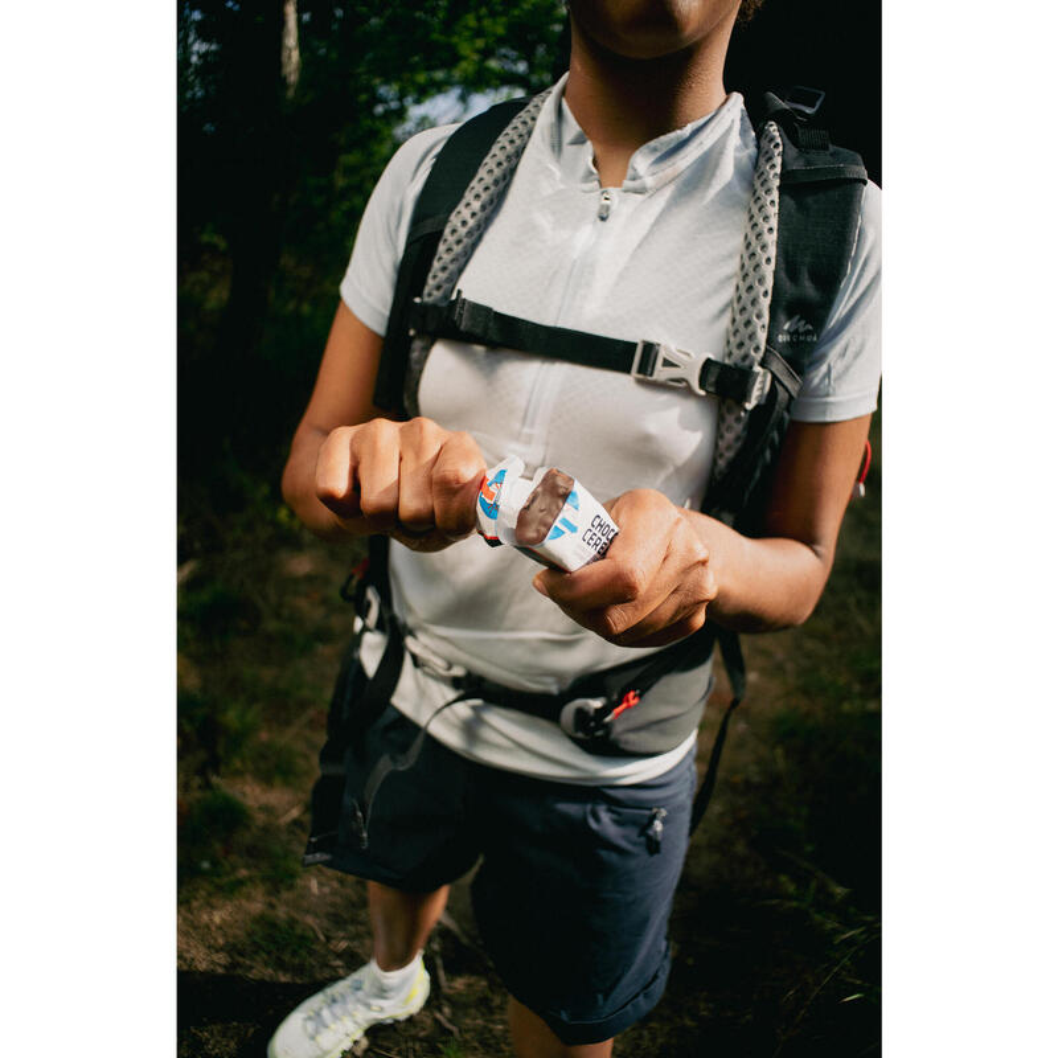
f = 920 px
Prompt: Estimate the distance between the camera and point column 323, row 183.
Response: 34.7 inches

Prompt: What is the distance between the camera and the backpack buckle @ column 668, row 365?
Response: 25.1 inches

Prompt: Along the viewing direction, how far away is the bar wrapper?
Response: 20.0 inches

Prompt: Seen from the camera, which is farther off, point column 417, row 385 or point column 648, row 538?
Response: point column 417, row 385

Prompt: How far does the camera sit from point column 218, row 363?
Response: 37.3 inches

